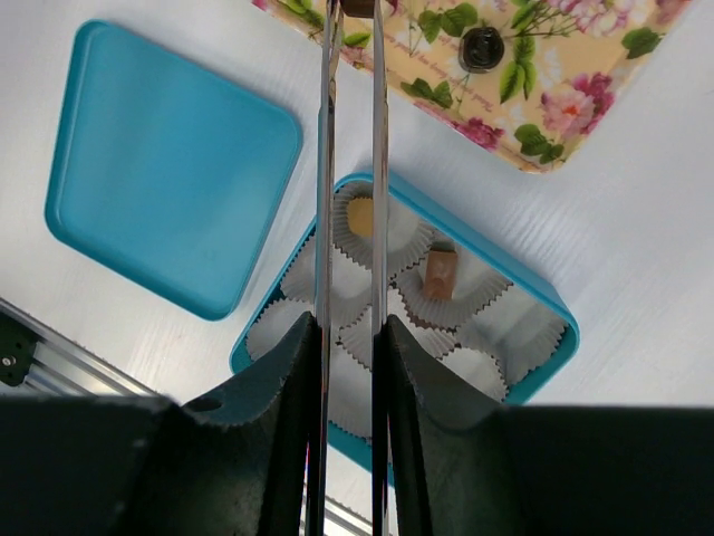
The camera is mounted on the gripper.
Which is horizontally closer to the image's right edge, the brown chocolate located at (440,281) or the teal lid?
The brown chocolate
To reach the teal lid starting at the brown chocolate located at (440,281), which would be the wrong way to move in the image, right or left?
Right
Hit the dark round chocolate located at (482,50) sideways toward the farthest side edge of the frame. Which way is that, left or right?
Left
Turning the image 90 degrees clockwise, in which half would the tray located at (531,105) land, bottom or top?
Bottom
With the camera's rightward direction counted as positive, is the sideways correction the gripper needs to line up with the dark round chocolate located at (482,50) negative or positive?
Positive
